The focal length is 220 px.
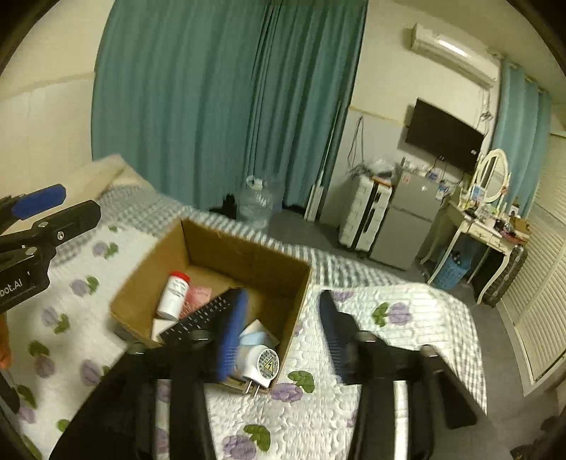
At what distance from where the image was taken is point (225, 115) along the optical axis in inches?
62.79

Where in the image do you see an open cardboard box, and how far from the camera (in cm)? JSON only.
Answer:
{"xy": [159, 262], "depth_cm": 29.2}

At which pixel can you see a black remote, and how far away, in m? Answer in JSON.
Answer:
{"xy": [201, 314], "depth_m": 0.295}

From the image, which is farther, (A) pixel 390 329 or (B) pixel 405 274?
(B) pixel 405 274

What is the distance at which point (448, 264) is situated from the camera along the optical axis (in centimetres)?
144.5

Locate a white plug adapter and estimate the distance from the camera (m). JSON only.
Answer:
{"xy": [260, 364], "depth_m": 0.184}

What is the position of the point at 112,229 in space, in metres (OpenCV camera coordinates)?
(-0.405, -0.019, 0.402)

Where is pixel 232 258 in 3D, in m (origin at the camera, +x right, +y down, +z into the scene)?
(-0.082, 0.033, 0.348)

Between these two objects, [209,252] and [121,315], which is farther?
[209,252]

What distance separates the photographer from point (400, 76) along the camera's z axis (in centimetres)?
131.1

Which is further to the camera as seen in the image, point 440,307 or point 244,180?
point 244,180

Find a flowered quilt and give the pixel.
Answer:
[353,406]

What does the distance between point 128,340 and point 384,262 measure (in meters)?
1.834

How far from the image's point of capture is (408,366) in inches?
2.27

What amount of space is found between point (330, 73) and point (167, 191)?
1724mm

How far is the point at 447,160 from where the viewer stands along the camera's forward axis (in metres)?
1.418

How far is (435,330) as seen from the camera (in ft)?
0.937

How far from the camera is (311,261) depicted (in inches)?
18.35

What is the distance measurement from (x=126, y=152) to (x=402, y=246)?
204.7 centimetres

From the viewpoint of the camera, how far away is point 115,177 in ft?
1.916

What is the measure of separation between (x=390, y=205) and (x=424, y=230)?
14.78 inches

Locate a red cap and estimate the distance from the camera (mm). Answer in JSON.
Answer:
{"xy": [180, 275], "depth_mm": 321}
